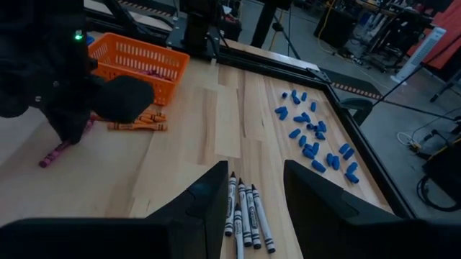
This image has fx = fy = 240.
Operator: If you were moving the orange basket at (128, 57) instead, would you move it left or right, as the camera sees it, to put it dead centre?
Robot: right
Operator: Is a right pan the correct fix for the orange basket at (128, 57) being off-centre?
Robot: no
